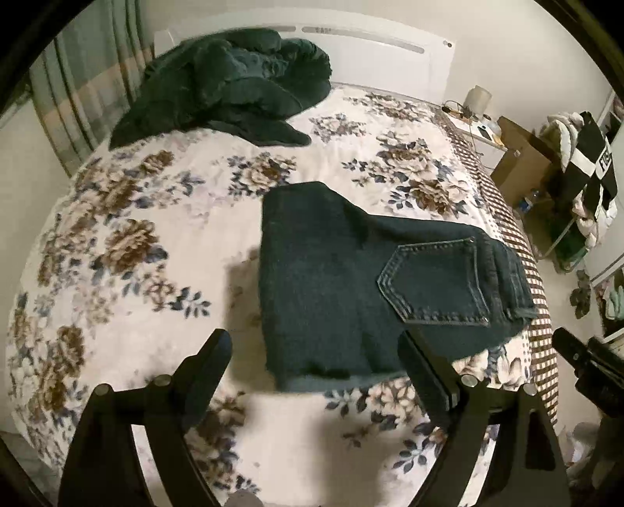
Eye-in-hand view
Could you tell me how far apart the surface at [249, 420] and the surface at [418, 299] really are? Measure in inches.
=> 11.5in
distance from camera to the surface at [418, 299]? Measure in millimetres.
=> 223mm
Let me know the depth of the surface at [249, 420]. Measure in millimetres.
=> 292mm
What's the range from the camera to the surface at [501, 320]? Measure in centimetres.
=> 19.3cm
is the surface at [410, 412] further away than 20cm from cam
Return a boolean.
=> true
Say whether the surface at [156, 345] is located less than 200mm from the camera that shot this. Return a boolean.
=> false
